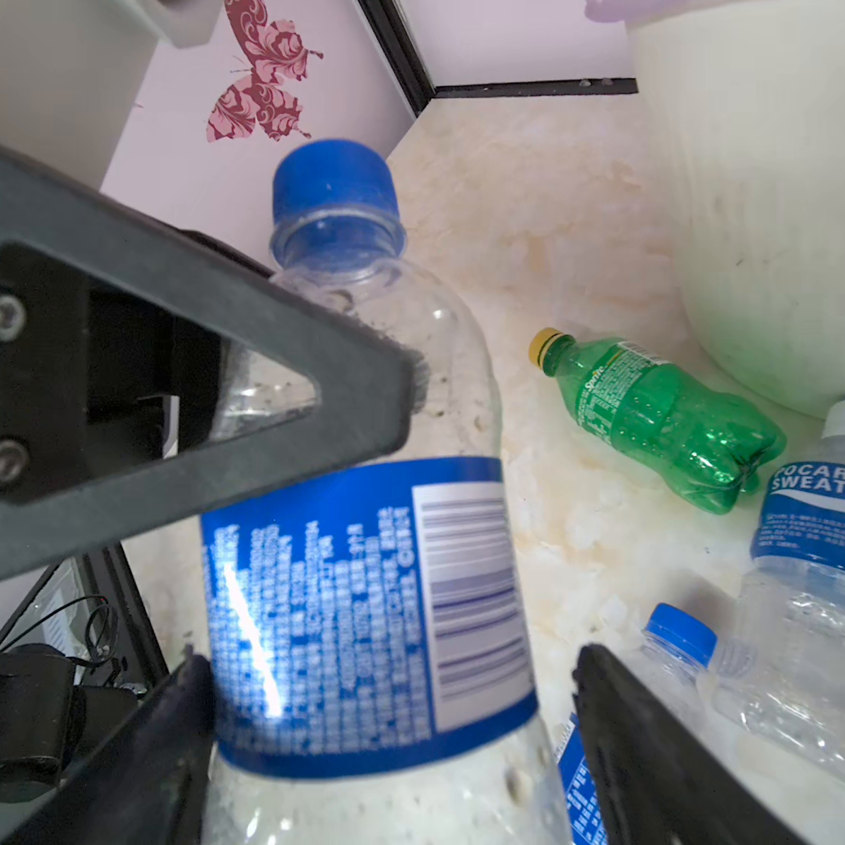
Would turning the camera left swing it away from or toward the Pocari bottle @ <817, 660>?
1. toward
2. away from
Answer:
2
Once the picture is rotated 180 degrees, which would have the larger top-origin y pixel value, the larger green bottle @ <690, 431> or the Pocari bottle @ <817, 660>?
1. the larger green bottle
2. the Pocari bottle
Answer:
1
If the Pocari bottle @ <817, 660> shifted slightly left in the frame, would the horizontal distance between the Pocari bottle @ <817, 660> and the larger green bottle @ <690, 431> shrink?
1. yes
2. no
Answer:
1
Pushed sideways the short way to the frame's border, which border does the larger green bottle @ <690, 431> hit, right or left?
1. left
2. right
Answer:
2
